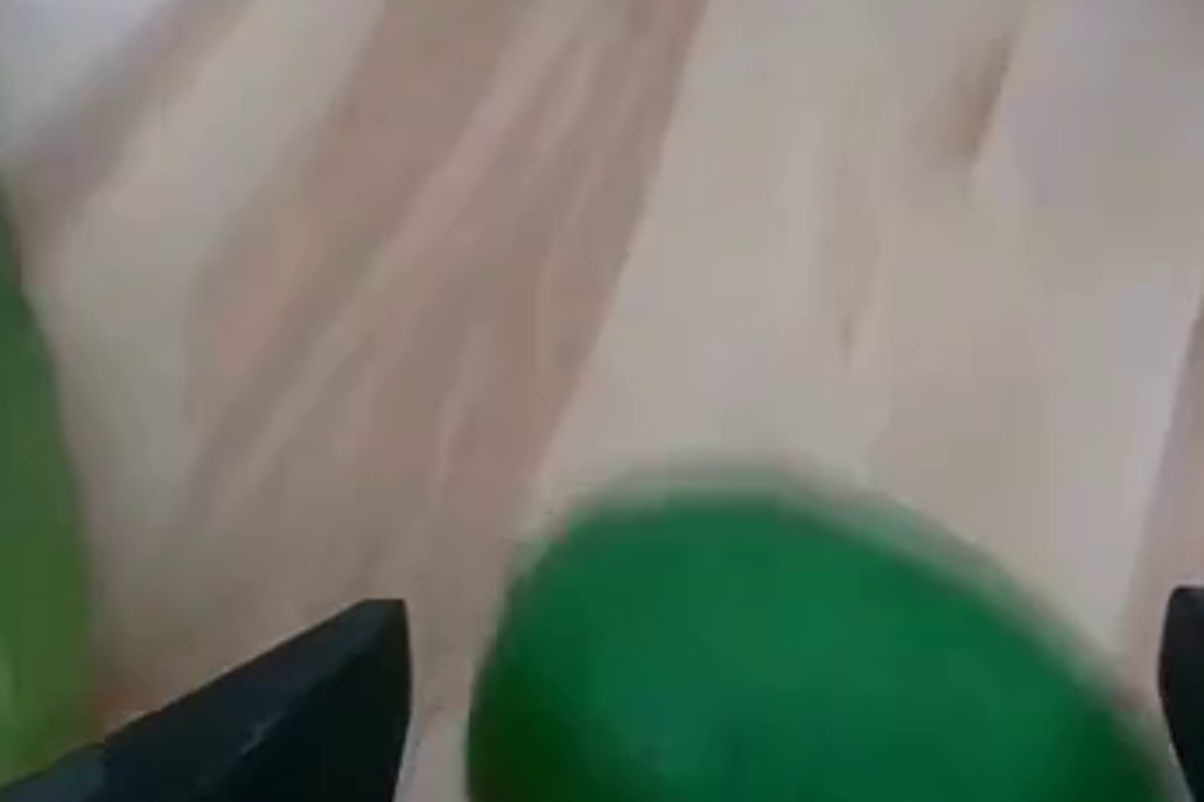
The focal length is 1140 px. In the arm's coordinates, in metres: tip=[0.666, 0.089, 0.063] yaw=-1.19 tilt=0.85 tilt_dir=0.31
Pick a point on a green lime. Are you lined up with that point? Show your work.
Green lime: at (820, 779)
Where the gripper would land if it went straight down: (781, 642)
Gap right in the image ≈ 0.002 m
Gap up in the image ≈ -0.013 m
Image right, in the arm's axes = (cos(yaw), sin(yaw)) = (cos(-1.19), sin(-1.19)) = (0.372, -0.928)
Image up, in the arm's axes = (-sin(yaw), cos(yaw)) = (0.928, 0.372)
Move = gap right × image right + gap up × image up = 0.002 × (0.372, -0.928) + (-0.013) × (0.928, 0.372) = (-0.011, -0.007) m
New position = tip + move = (0.666, 0.089) + (-0.011, -0.007) = (0.655, 0.082) m
Length of the move = √((-0.011)² + (-0.007)²) = 0.013 m
Lined up (within 0.02 m)? 0.013 < 0.02, so yes
